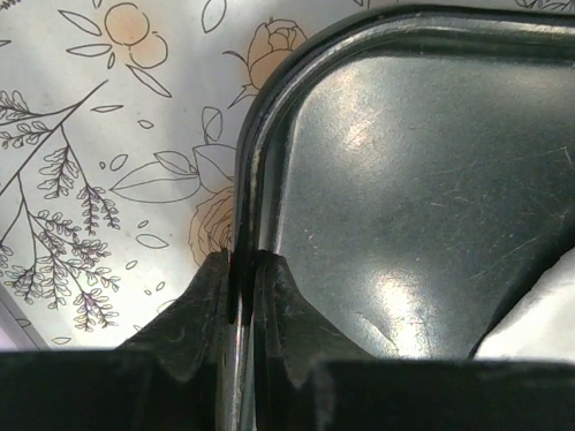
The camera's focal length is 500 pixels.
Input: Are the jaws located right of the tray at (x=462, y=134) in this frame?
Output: no
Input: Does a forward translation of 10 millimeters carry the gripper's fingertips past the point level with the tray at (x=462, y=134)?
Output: no
